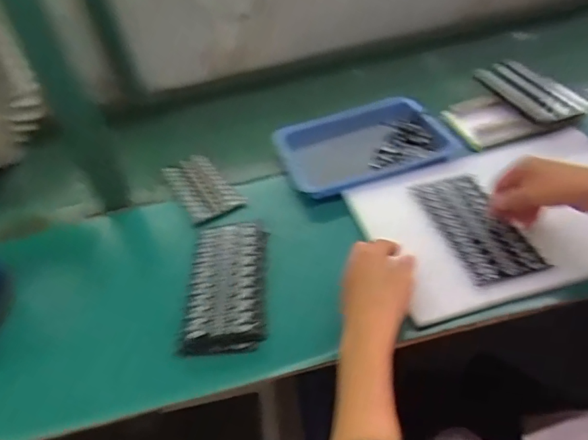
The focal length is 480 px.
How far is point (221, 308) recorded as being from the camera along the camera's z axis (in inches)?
19.40

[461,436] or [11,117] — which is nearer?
[461,436]

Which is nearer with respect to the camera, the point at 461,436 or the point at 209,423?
the point at 461,436

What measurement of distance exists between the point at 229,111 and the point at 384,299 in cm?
70.1

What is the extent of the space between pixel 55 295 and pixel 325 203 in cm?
35.1

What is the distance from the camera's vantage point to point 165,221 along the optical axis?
0.655 metres

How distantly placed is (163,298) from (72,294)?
0.109 m

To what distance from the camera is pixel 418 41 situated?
973mm

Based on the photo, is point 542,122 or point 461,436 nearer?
point 461,436

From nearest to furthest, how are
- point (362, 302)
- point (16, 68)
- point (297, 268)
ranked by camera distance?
1. point (362, 302)
2. point (297, 268)
3. point (16, 68)

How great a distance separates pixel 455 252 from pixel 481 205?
0.290ft

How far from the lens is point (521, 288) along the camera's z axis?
1.490 feet

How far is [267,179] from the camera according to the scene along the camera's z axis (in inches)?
26.63

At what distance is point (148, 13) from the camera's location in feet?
3.084

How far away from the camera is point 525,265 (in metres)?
0.474

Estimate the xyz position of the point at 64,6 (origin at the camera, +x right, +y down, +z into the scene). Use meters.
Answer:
(-0.399, -0.372, 0.845)

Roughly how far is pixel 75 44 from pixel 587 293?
89.5cm

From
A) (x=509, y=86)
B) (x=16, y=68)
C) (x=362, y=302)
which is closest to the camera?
(x=362, y=302)

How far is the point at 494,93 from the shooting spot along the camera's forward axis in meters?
0.695

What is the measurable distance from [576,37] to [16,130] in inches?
38.32

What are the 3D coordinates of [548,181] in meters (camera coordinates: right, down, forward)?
(0.241, -0.036, 0.458)

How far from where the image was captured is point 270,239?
0.571 meters

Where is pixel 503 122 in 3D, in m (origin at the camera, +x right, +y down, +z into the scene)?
(0.288, -0.135, 0.667)
